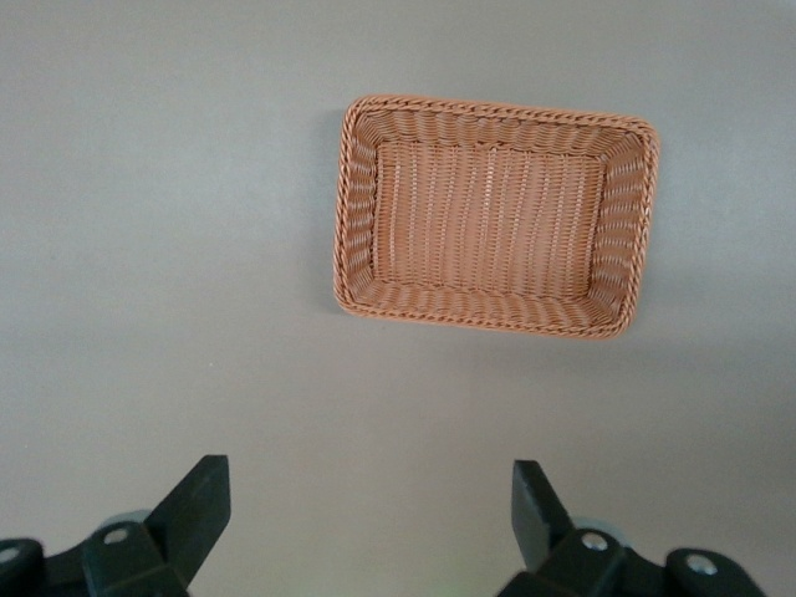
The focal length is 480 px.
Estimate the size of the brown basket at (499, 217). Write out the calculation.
Real span ≈ 34.6 cm
Edges: (337, 201), (649, 231)
Span in the image = √((649 − 337)² + (231 − 201)²) = 313 px
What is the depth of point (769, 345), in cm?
60.7
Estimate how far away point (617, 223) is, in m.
0.560
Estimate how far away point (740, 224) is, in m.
0.585
